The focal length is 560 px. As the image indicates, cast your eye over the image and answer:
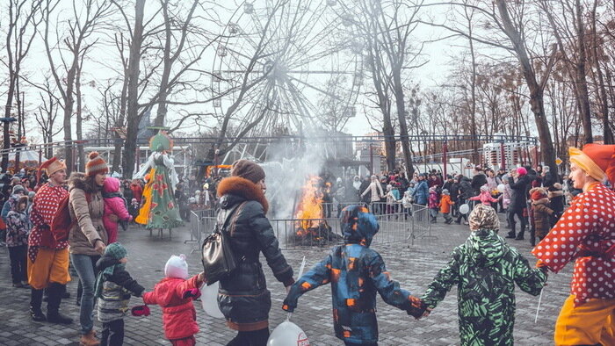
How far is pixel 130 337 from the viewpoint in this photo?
5.97 m

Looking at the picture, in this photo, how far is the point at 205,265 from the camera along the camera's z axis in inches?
166

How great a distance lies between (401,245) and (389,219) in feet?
2.49

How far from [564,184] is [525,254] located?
707 inches

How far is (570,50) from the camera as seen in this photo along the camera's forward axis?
22203 mm

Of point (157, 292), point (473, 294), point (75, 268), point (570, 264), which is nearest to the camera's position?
point (473, 294)

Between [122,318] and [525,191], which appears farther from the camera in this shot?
[525,191]

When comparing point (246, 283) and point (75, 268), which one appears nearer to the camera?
point (246, 283)

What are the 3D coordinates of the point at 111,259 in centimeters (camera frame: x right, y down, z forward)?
(-177, 78, 503)

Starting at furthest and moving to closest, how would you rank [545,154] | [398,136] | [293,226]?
[398,136], [545,154], [293,226]

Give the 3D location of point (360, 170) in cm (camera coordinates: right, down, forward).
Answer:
(353, -15, 3694)

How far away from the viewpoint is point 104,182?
6.17 m

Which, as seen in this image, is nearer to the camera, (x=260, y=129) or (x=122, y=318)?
(x=122, y=318)

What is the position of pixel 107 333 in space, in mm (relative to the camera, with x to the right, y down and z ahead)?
(-1829, 1467, 5094)

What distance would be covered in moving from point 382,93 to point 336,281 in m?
24.4

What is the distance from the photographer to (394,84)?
28.4 meters

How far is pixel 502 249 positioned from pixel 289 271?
1.58 m

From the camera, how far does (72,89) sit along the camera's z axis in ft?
88.0

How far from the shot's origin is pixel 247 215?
4.22m

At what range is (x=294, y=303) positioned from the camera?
411 cm

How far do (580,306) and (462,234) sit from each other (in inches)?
490

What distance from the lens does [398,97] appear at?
2739 centimetres

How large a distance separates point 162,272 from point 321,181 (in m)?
6.96
